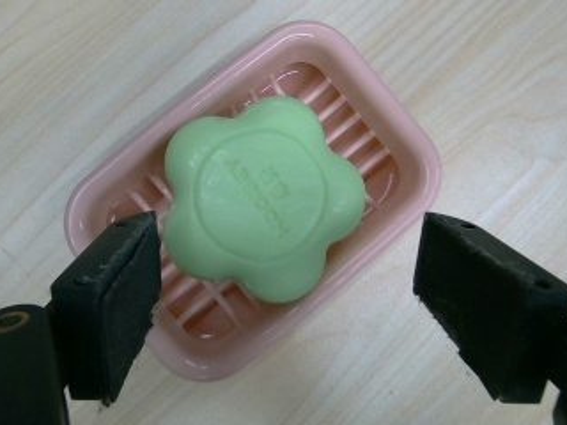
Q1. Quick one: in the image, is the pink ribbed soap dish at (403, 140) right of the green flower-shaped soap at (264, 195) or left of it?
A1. right

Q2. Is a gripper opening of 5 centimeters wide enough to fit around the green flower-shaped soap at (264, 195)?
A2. no

